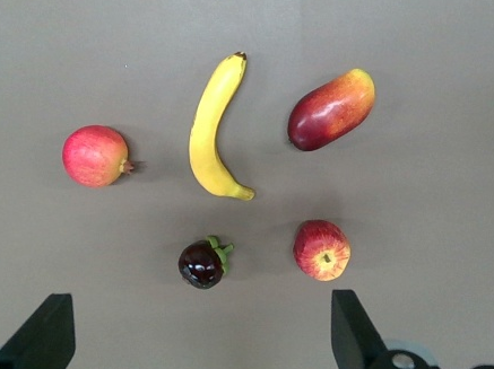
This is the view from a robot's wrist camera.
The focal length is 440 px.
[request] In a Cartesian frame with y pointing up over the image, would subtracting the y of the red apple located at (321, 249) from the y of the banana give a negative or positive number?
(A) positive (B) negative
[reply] (A) positive
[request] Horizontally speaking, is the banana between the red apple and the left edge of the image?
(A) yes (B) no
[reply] (A) yes
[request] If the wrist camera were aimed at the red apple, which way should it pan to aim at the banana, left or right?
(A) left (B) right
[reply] (A) left
